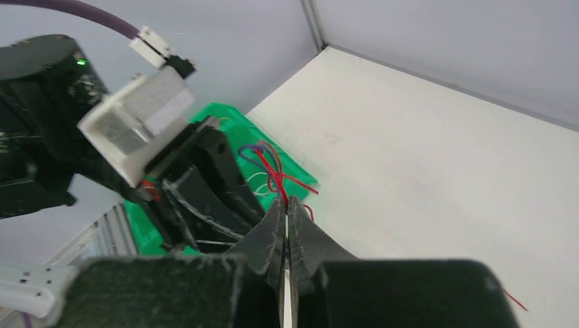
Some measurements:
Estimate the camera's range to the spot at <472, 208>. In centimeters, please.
44.7 cm.

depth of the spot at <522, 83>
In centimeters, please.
49.8 cm.

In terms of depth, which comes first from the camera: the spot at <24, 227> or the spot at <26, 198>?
The spot at <26, 198>.

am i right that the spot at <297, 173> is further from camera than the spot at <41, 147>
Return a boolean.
True

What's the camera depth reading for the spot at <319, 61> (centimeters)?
81.7 cm.

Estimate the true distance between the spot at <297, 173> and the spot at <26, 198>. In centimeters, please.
39.4 cm.

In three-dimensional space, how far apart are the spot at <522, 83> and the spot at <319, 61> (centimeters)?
47.4 cm.

